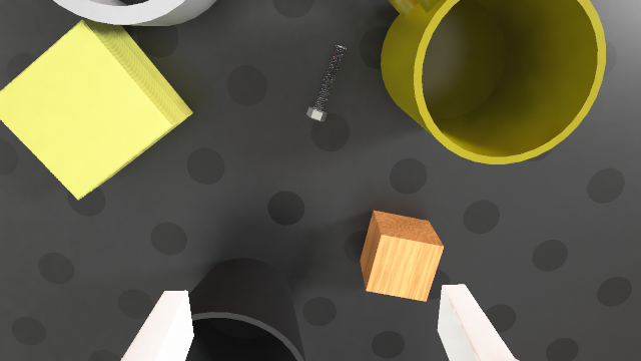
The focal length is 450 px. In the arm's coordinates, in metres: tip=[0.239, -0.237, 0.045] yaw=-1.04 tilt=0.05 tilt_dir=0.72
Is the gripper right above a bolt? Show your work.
Bolt: at (327, 87)
Going straight down, the gripper lands at: (315, 168)
Error right in the image ~ 0.007 m
Error up in the image ~ 0.047 m
Image right, in the arm's axes = (cos(yaw), sin(yaw)) = (cos(-1.04), sin(-1.04)) = (0.506, -0.862)
Image up, in the arm's axes = (-sin(yaw), cos(yaw)) = (0.862, 0.506)
Move = error right * image right + error up * image up = 0.007 * (0.506, -0.862) + 0.047 * (0.862, 0.506) = (0.044, 0.018) m
Target = tip + move = (0.239, -0.237) + (0.044, 0.018) = (0.283, -0.219) m
Distance to move = sqrt(0.044**2 + 0.018**2) = 0.048 m
Lined up (within 0.02 m)? 0.048 >= 0.02, so no
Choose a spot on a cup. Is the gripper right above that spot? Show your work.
Cup: at (248, 302)
Going straight down, the gripper lands at: (315, 168)
Error right in the image ~ -0.033 m
Error up in the image ~ -0.050 m
Image right, in the arm's axes = (cos(yaw), sin(yaw)) = (cos(-1.04), sin(-1.04)) = (0.506, -0.862)
Image up, in the arm's axes = (-sin(yaw), cos(yaw)) = (0.862, 0.506)
Move = error right * image right + error up * image up = -0.033 * (0.506, -0.862) + (-0.050) * (0.862, 0.506) = (-0.060, 0.003) m
Target = tip + move = (0.239, -0.237) + (-0.060, 0.003) = (0.179, -0.234) m
Distance to move = sqrt((-0.060)**2 + 0.003**2) = 0.060 m
Lined up (within 0.02 m)? 0.060 >= 0.02, so no
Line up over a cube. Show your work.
Cube: at (400, 256)
Going straight down, the gripper lands at: (315, 168)
Error right in the image ~ 0.046 m
Error up in the image ~ -0.041 m
Image right, in the arm's axes = (cos(yaw), sin(yaw)) = (cos(-1.04), sin(-1.04)) = (0.506, -0.862)
Image up, in the arm's axes = (-sin(yaw), cos(yaw)) = (0.862, 0.506)
Move = error right * image right + error up * image up = 0.046 * (0.506, -0.862) + (-0.041) * (0.862, 0.506) = (-0.012, -0.060) m
Target = tip + move = (0.239, -0.237) + (-0.012, -0.060) = (0.227, -0.297) m
Distance to move = sqrt((-0.012)**2 + (-0.060)**2) = 0.061 m
Lined up before the move (within 0.02 m)? 0.061 >= 0.02, so no
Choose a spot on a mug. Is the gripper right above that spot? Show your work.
Mug: at (495, 72)
Going straight down, the gripper lands at: (315, 168)
Error right in the image ~ 0.099 m
Error up in the image ~ 0.054 m
Image right, in the arm's axes = (cos(yaw), sin(yaw)) = (cos(-1.04), sin(-1.04)) = (0.506, -0.862)
Image up, in the arm's axes = (-sin(yaw), cos(yaw)) = (0.862, 0.506)
Move = error right * image right + error up * image up = 0.099 * (0.506, -0.862) + 0.054 * (0.862, 0.506) = (0.097, -0.058) m
Target = tip + move = (0.239, -0.237) + (0.097, -0.058) = (0.336, -0.295) m
Distance to move = sqrt(0.097**2 + (-0.058)**2) = 0.113 m
Lined up (within 0.02 m)? 0.113 >= 0.02, so no
